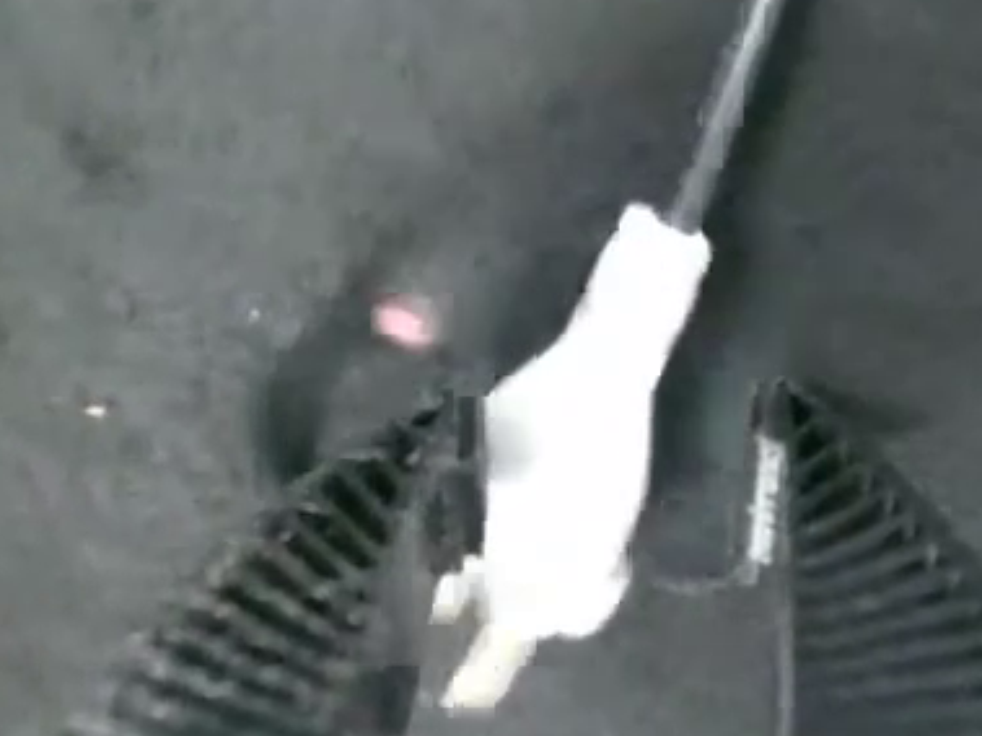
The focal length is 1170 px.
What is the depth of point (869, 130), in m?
0.11
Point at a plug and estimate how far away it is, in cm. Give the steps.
Pixel: (566, 449)
Opposite edges: (485, 440), (648, 482)
Size in the image = sqrt((648 - 485)**2 + (482 - 440)**2) = 168 px
True size ~ 1.7 cm
Depth = focal length * true size / size in the image = 1170 * 1.7 / 168 = 11.8 cm
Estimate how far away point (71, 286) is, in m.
0.12
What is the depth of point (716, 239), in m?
0.12
